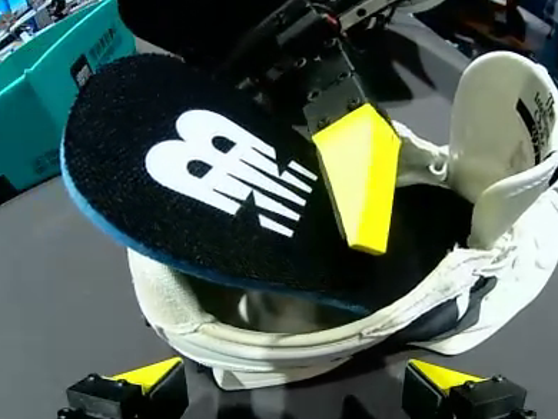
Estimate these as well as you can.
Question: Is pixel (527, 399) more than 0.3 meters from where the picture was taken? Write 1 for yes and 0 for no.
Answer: 0

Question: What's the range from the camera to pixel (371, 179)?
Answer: 0.078 meters, roughly.

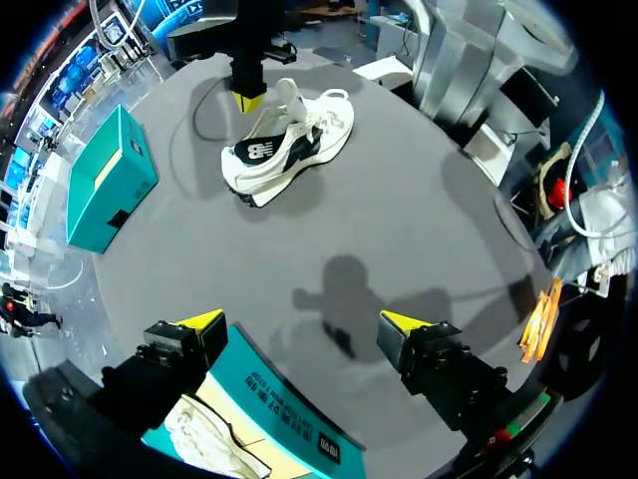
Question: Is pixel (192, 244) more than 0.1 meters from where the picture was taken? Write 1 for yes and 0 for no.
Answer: 1

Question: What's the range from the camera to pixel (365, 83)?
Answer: 0.443 meters, roughly.

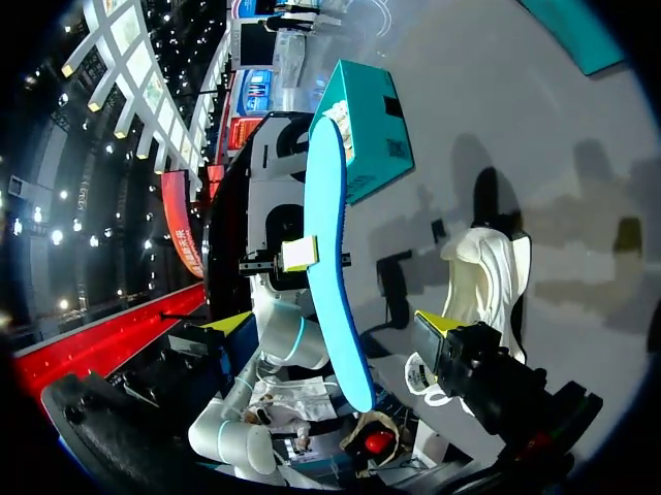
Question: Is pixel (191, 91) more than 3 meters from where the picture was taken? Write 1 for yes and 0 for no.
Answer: 1

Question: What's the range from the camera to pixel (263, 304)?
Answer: 0.388 meters, roughly.

